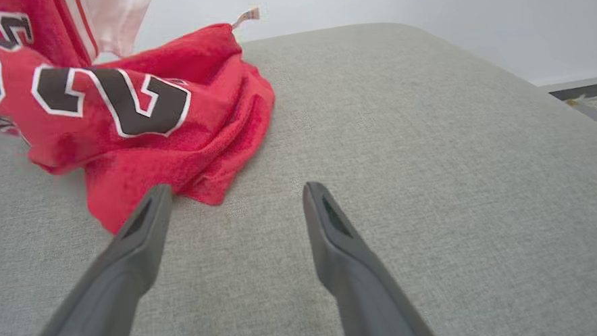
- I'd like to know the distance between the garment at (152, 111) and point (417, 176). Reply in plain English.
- A string stretched from the garment at (152, 111) to point (417, 176) would measure 17.5 cm.
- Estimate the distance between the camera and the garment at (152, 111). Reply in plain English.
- In this image, the depth of the garment at (152, 111) is roughly 19.0 cm.
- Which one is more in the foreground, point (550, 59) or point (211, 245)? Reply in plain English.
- When point (550, 59) and point (211, 245) are compared by distance to the camera, the closer is point (211, 245).
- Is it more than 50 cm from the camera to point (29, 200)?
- no
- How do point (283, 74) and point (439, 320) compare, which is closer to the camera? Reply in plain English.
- Looking at point (283, 74) and point (439, 320), the camera sits closer to point (439, 320).
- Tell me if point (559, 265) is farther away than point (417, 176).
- no
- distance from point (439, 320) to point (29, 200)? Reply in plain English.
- The distance of point (439, 320) from point (29, 200) is about 26.1 cm.
